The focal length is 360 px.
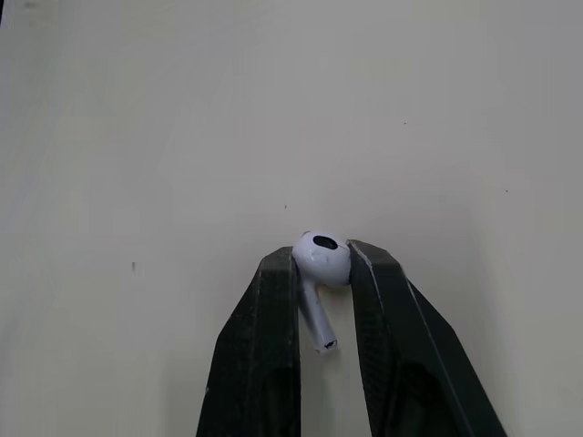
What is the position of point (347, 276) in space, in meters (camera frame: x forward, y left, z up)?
(0.092, -0.014, -0.014)

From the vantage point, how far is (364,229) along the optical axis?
0.106 meters

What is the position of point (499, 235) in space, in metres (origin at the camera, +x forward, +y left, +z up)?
(0.102, -0.060, -0.004)

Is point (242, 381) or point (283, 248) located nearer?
point (242, 381)

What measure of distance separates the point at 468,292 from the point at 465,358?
0.043m

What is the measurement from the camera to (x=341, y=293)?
95 millimetres

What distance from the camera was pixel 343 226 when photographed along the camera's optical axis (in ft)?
0.350

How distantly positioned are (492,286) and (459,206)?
24mm

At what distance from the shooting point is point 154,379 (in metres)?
0.099

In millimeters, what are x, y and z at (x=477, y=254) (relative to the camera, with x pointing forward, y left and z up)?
(102, -53, -10)

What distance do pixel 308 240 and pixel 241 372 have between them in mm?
36

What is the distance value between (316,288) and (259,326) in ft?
0.103

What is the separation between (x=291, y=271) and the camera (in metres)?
0.080

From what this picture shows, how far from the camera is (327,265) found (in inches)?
3.58

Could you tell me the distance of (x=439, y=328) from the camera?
0.066 meters

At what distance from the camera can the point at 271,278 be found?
0.078 meters

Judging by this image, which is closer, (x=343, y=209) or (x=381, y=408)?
(x=381, y=408)

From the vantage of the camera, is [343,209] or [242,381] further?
[343,209]

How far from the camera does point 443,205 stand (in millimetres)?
105

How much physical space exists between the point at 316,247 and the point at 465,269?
0.147 ft
